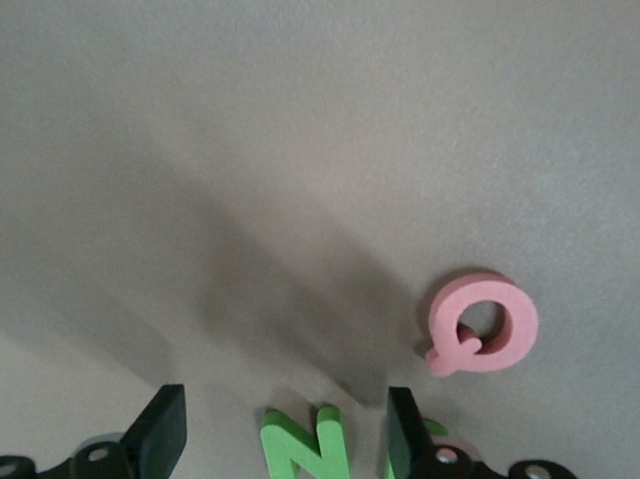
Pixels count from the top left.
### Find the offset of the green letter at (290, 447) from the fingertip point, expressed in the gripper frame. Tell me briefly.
0.002 meters to the right, 0.009 meters down and 0.001 meters back, gripper frame.

